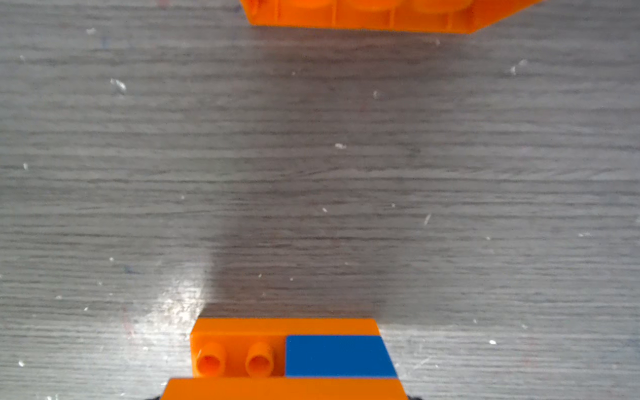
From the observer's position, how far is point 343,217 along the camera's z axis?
0.112 metres

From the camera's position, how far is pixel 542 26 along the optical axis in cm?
10.4

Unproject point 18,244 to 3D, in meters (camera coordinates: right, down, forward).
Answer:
(-0.103, 0.014, 0.107)

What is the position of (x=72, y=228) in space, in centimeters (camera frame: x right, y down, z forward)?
(-8.3, 0.9, 10.7)

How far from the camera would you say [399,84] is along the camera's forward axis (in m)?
0.104

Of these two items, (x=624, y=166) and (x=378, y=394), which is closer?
(x=378, y=394)

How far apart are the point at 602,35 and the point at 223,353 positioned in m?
0.141

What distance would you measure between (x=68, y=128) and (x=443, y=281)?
0.425 feet

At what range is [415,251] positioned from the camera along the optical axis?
0.379ft

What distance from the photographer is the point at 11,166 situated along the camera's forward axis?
0.102m

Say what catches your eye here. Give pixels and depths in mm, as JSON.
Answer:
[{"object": "dark grey wood-grain desk", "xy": [31, 151], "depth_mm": 101}]

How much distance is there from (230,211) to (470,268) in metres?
0.082

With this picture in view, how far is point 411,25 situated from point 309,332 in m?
0.090

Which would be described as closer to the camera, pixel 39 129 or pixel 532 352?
pixel 39 129

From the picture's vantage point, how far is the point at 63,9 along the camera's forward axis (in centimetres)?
9.4

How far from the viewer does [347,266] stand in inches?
4.53

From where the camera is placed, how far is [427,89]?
0.345 ft

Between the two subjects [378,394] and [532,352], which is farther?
[532,352]
